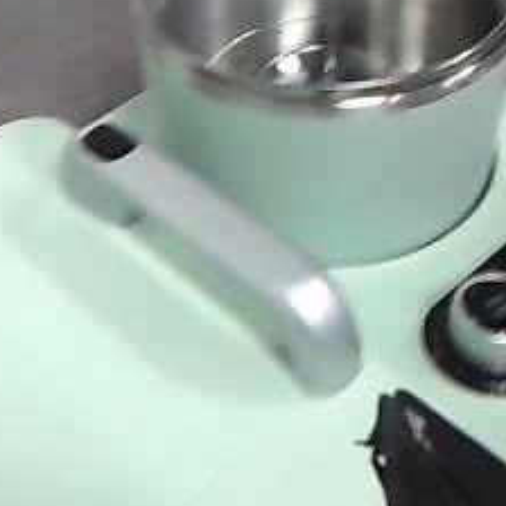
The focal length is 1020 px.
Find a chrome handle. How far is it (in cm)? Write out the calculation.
Position in the image: (118, 179)
Edge pixels: (78, 134), (360, 366)
Apparent span = √((360 − 78)² + (366 − 134)²) = 365 px
Actual span ≈ 13.6 cm
Depth = focal length × actual span ÷ apparent span = 1020 × 13.6 ÷ 365 = 38.0 cm
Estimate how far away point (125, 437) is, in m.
0.335
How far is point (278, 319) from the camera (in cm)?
33.3
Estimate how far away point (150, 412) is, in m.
0.342
